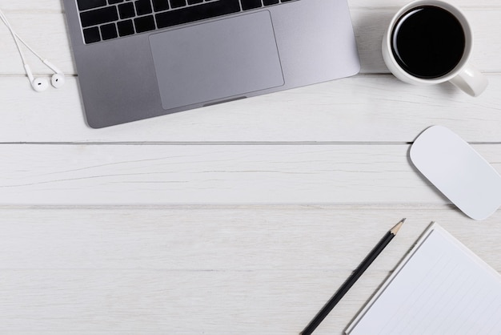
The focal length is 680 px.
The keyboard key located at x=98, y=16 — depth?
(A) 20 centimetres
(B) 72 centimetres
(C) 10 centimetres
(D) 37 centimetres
B

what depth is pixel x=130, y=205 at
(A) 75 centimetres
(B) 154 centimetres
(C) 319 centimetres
A

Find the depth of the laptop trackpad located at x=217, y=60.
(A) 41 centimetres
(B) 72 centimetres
B

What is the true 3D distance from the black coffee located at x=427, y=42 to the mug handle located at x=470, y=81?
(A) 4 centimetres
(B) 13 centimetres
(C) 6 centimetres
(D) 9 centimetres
C

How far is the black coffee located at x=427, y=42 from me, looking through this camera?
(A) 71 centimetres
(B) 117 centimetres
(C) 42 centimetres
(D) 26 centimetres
A

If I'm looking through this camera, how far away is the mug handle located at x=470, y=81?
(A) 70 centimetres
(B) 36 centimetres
A

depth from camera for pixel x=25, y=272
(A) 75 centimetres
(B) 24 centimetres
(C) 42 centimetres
A

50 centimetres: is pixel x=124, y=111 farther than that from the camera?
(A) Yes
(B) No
A

